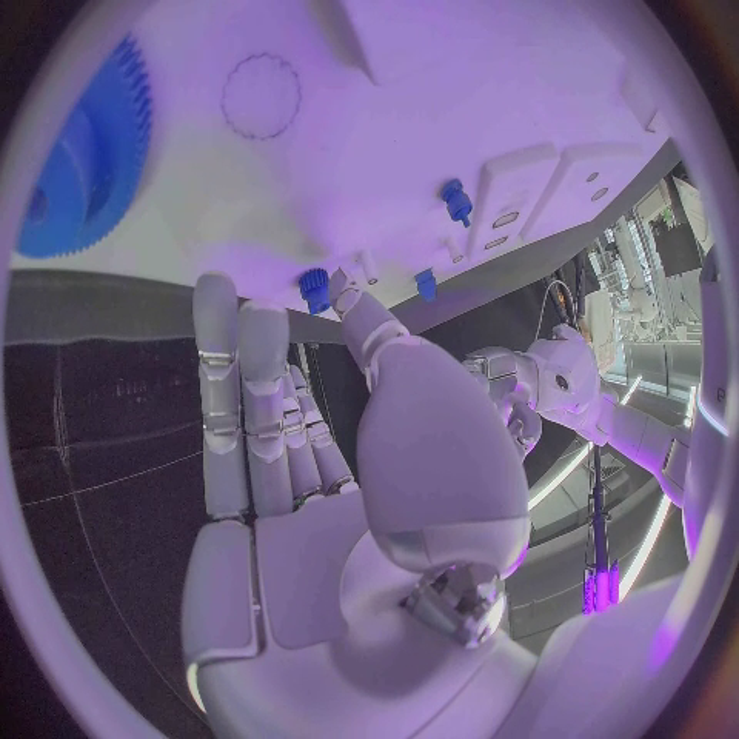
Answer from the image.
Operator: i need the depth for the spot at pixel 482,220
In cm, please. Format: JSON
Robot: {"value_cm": 12.4}
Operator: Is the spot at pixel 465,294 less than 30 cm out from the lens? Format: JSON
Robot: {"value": false}
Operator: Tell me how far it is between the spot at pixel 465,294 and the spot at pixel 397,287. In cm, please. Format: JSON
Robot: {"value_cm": 22.1}
